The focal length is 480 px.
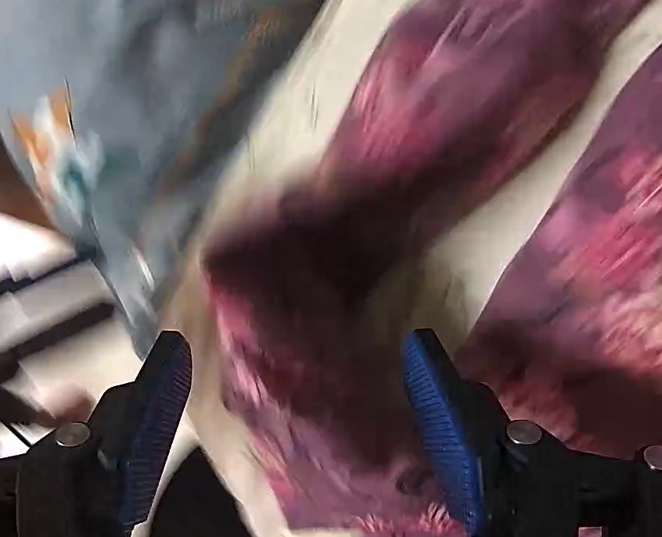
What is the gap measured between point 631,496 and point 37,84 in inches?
15.35

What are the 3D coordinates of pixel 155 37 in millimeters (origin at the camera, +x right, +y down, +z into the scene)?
(-113, -148, 274)

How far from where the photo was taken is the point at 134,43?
0.273m

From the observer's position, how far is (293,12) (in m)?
0.283

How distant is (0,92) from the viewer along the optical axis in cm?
30.9

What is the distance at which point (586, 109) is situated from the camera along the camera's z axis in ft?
0.503

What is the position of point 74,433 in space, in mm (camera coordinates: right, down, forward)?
(-45, 31, 75)

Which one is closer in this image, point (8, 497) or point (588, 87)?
point (8, 497)

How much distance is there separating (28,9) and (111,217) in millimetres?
188

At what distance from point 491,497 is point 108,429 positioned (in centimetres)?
6.7

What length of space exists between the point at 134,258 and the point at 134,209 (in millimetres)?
33

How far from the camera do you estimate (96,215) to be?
0.981 ft

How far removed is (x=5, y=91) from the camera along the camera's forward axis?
12.07 inches

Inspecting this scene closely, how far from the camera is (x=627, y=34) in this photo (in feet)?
0.461

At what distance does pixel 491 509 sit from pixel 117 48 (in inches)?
12.62

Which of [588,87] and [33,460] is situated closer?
[33,460]

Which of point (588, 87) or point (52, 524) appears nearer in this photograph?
point (52, 524)

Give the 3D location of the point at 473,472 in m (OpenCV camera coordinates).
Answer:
(0.024, 0.035, 0.074)

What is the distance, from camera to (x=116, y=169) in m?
0.292

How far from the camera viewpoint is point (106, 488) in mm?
67

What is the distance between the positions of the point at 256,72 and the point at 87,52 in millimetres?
120
